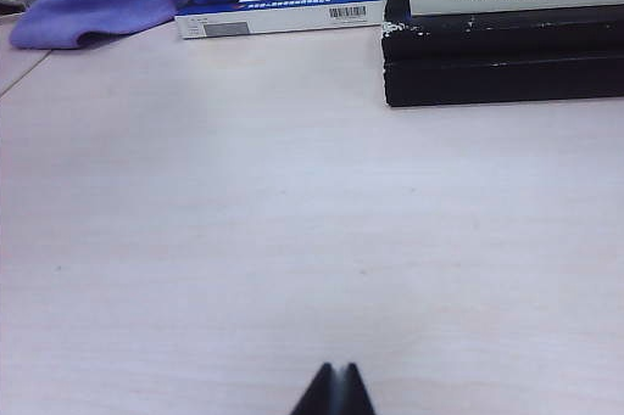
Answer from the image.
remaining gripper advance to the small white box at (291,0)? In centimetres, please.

approx. 41.9 cm

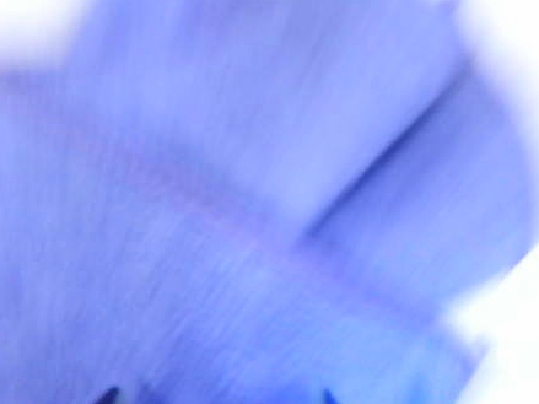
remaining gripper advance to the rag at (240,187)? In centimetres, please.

approx. 8.2 cm

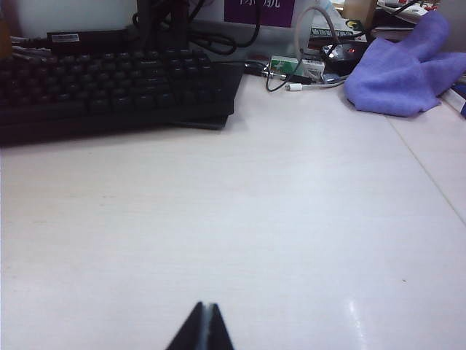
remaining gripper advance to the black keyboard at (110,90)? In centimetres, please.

approx. 31.7 cm

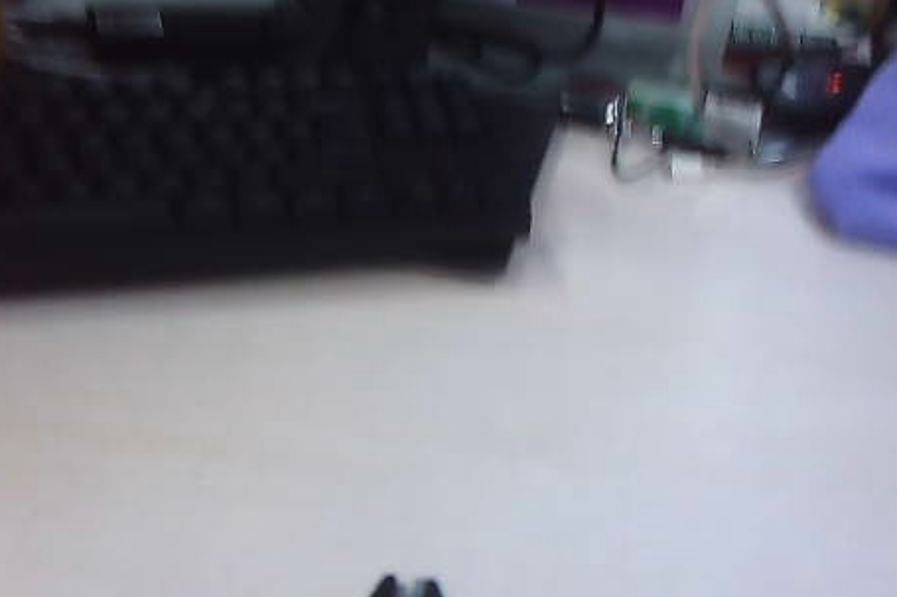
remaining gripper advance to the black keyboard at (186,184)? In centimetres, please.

approx. 30.7 cm

